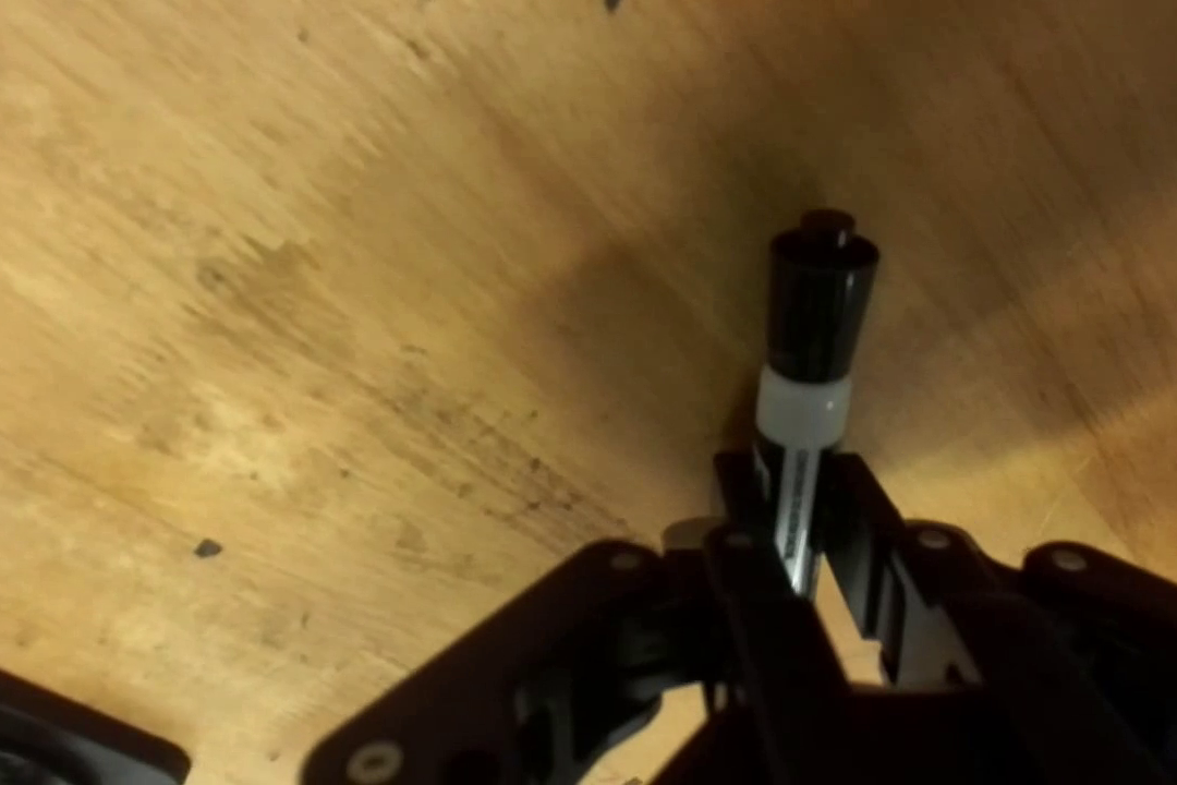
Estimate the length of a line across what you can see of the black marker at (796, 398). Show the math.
Physical span ≈ 1.7 cm
Endpoints: (759, 391), (848, 408)
Span in the image = √((848 − 759)² + (408 − 391)²) = 91 px
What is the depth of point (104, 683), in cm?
20.0
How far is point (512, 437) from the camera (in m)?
0.167
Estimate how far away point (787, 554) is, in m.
0.164
